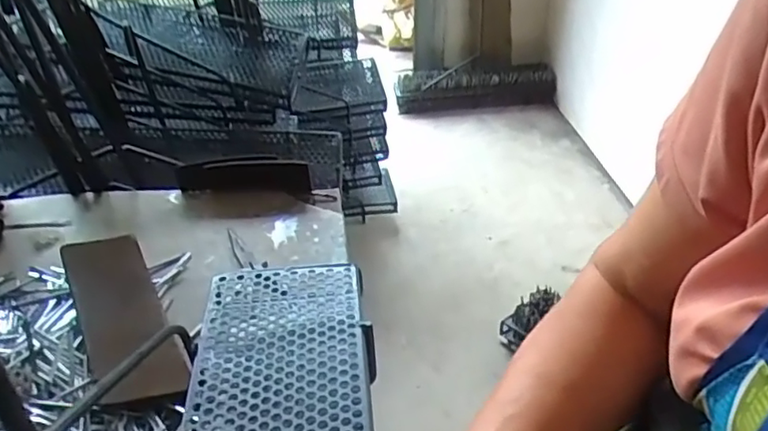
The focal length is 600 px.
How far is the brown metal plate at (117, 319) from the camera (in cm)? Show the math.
Opposite edges: (105, 238), (148, 398)
Real size ≈ 17.6 cm
Size in pixels = √((148 − 105)² + (398 − 238)²) = 166 px
Depth = focal length × real size / size in pixels = 600 × 17.6 / 166 = 63.6 cm
